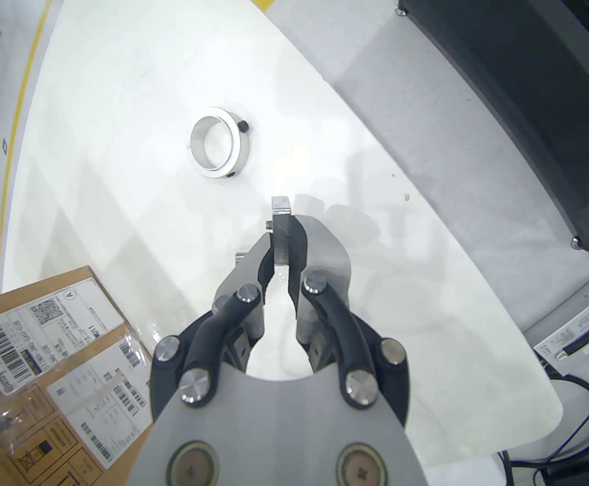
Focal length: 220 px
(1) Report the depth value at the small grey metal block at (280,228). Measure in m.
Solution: 0.12 m
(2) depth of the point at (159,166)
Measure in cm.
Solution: 19 cm
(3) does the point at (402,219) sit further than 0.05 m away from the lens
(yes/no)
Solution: yes
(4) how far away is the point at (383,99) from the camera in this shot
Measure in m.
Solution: 0.64 m
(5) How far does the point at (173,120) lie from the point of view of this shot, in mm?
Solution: 177 mm
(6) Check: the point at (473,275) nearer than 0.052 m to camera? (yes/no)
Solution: no
